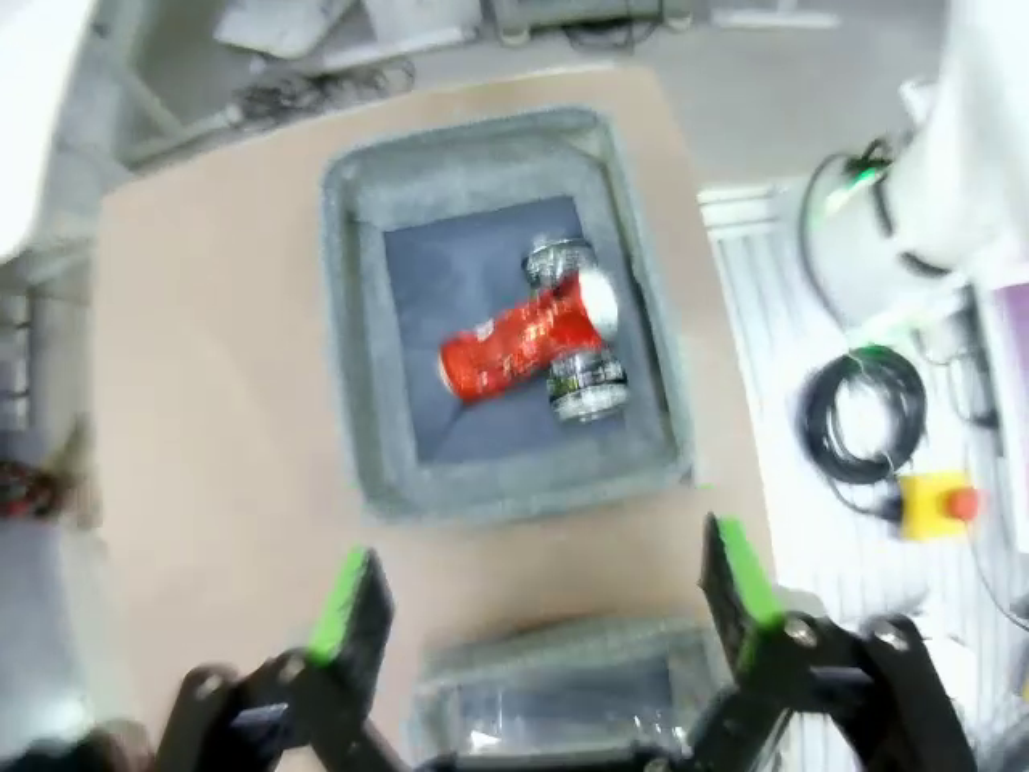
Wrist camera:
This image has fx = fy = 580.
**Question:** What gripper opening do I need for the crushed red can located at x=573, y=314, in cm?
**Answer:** 4.4

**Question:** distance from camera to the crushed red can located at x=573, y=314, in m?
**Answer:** 0.385

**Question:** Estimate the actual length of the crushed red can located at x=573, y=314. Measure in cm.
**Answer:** 13.2

